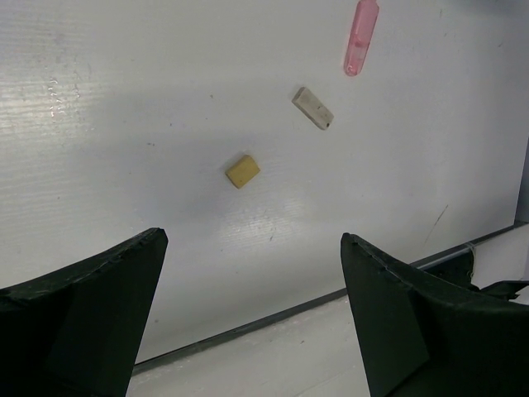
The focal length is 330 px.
By how much, and which way, is the grey block at 313,108 off to the side of the gripper?
=> 6.0 centimeters to the right.
By how much, and which way, is the tan block at 241,171 off to the side of the gripper?
=> 2.0 centimeters to the left.
By how much, and which way, is the pink marker at 361,37 off to the side of the gripper?
=> 11.7 centimeters to the right.
Would the tan block at 241,171 remain out ahead of the end effector after it moves 7 centimeters forward?
=> Yes.
What's the approach distance from the fingertips to the grey block at 313,108?
=> Approximately 23.8 centimeters.
what's the forward distance to the pink marker at 361,37 from the fingertips along the approach axis
=> Approximately 30.6 centimeters.
